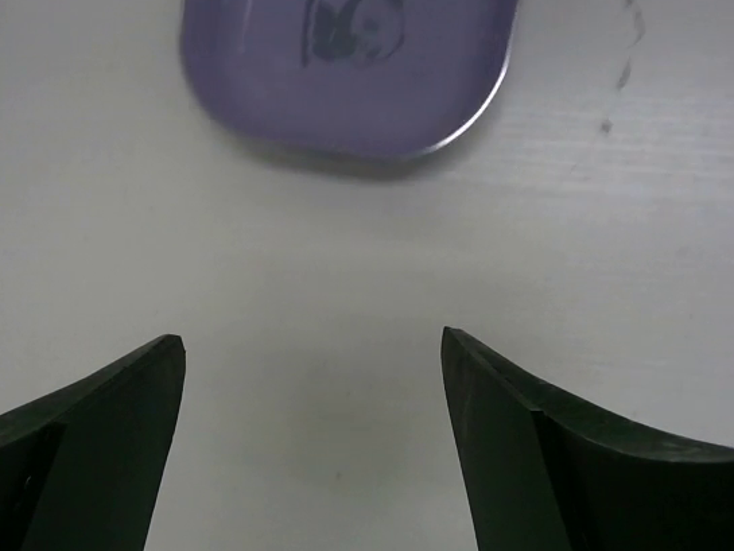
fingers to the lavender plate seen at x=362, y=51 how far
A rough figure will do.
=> ~6in
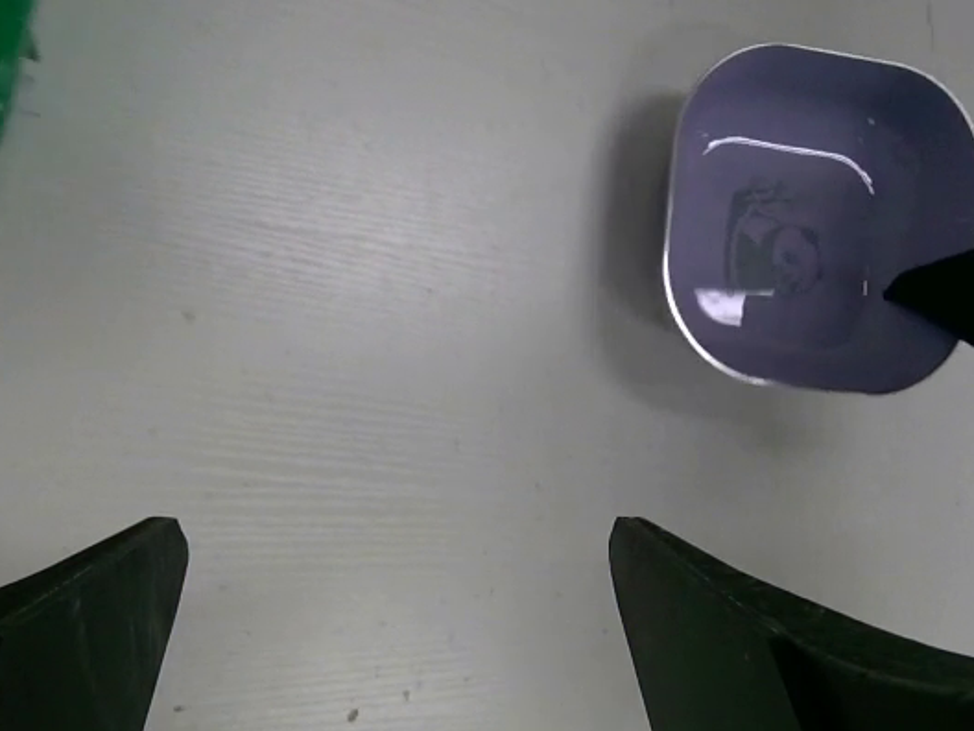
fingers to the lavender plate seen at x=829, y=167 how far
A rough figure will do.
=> ~12in
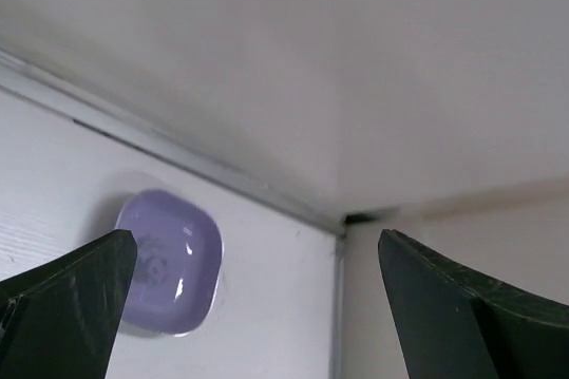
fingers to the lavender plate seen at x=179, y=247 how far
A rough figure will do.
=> ~14in
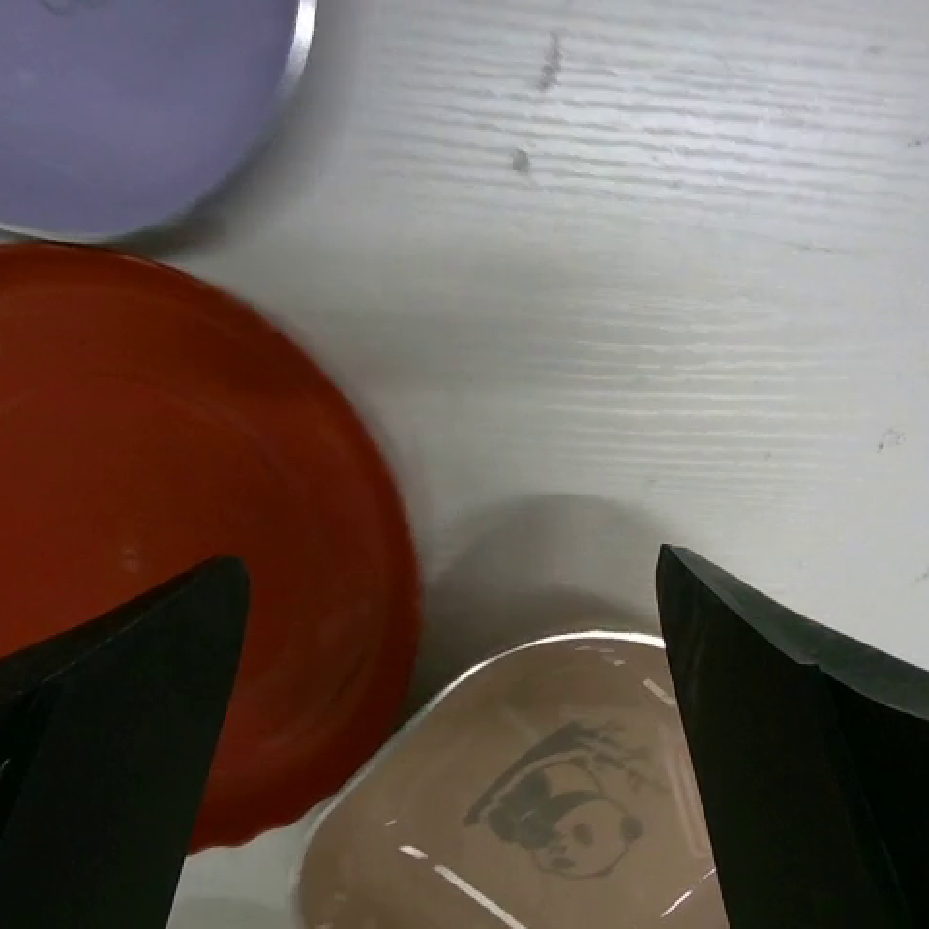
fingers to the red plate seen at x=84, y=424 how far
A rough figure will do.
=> ~5in
